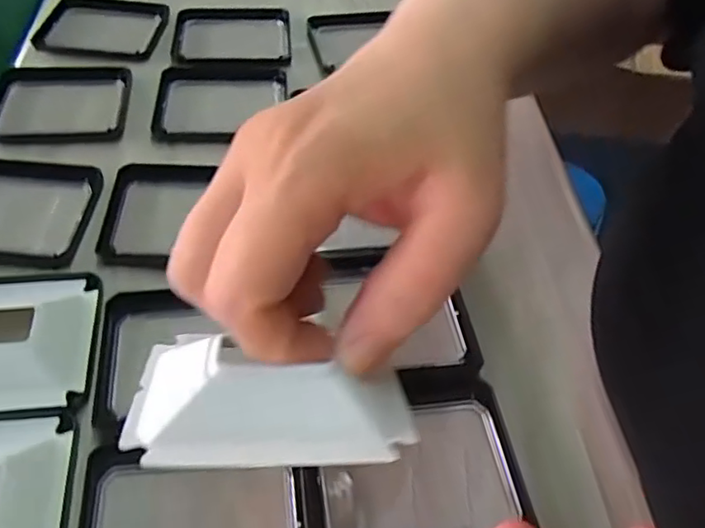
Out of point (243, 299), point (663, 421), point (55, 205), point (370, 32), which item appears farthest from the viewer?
point (370, 32)

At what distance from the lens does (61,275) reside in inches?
10.72

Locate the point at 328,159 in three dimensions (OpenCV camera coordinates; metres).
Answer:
(-0.006, -0.026, 0.152)

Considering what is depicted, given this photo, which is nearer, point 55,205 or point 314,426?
point 314,426

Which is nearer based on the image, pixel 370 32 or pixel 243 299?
pixel 243 299

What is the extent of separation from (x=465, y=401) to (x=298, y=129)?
0.14 metres

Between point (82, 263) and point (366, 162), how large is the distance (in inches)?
7.18

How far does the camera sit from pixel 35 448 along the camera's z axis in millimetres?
220

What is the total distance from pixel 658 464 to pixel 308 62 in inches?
12.38

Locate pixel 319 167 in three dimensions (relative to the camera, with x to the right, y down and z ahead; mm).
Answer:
(-8, -24, 151)

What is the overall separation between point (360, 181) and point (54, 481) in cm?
16.1

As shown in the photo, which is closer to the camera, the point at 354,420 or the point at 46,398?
the point at 354,420

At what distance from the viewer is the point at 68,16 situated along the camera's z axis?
41.1 centimetres

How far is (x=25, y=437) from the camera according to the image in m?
0.22

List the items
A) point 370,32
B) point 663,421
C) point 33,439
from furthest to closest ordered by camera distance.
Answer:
1. point 370,32
2. point 33,439
3. point 663,421

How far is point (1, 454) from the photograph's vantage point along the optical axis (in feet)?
0.71

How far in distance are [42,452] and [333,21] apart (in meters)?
0.34

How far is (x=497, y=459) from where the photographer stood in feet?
0.78

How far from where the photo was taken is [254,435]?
15.4 cm

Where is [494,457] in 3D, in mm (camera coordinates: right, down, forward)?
(54, 74, 238)

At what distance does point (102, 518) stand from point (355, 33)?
0.35m

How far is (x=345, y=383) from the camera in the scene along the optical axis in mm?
165

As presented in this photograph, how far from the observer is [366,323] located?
0.543ft
